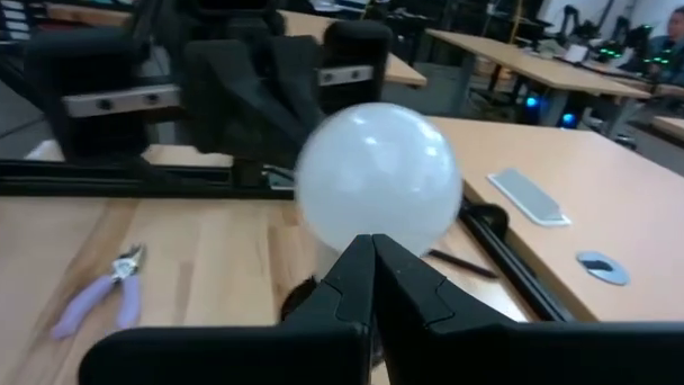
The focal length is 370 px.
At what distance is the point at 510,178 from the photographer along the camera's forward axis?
760 millimetres

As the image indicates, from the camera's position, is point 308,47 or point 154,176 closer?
point 308,47

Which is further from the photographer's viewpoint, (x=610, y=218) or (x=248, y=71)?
(x=610, y=218)

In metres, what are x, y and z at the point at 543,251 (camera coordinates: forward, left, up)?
(0.583, -0.325, -0.095)

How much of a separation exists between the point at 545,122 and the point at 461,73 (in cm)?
107.8

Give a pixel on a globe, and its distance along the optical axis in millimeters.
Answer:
(376,224), 121 millimeters

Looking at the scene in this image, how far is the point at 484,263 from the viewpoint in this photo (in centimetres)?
54.2

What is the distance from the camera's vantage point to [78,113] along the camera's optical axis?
16.3 centimetres

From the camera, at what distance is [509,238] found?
62.4cm

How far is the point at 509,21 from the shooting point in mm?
3519

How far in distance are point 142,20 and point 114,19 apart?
5.742 ft

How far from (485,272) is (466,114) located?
3174mm

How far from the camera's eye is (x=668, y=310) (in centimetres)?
50.7

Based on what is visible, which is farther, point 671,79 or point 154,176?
point 671,79

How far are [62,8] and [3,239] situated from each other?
1.571 metres

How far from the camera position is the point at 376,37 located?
23.1 centimetres

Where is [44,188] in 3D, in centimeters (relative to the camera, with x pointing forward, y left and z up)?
(51.1, 41.7, 0.5)

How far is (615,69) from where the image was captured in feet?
9.418
